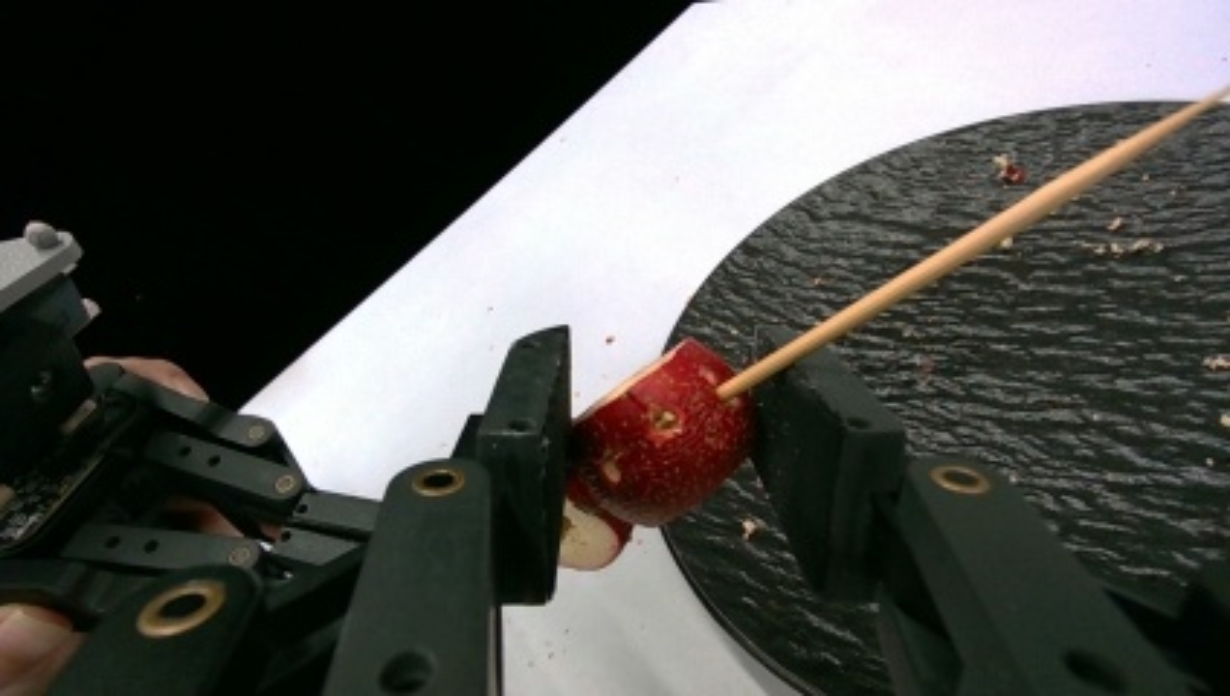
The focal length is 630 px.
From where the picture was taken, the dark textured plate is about 175mm away.
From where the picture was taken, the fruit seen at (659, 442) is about 91mm away.
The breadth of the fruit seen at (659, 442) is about 24mm.
